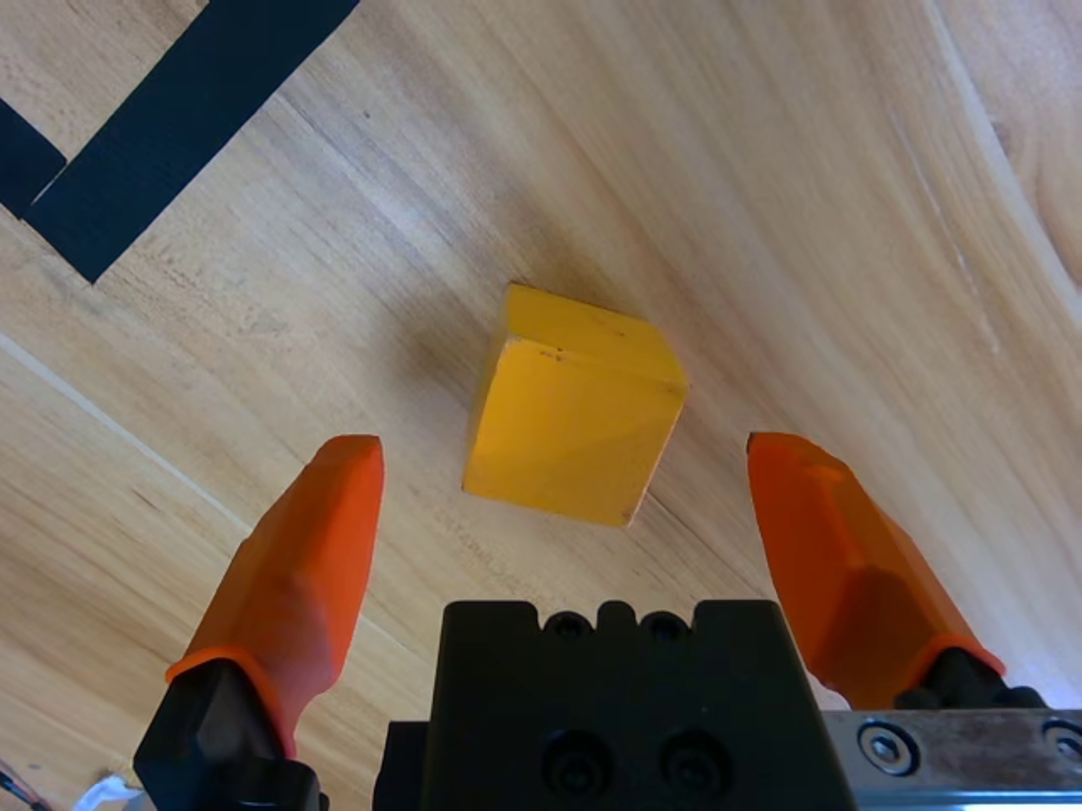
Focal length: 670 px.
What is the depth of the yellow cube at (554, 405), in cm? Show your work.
Physical span: about 4.1 cm
Edge pixels: (482, 385), (669, 437)
Span in the image = sqrt((669 - 482)^2 + (437 - 385)^2) = 194 px
Distance = focal length * physical span / span in the image = 670 * 4.1 / 194 = 14.2 cm
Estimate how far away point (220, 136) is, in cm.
14.9
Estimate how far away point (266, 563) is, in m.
0.10
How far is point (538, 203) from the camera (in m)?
0.16
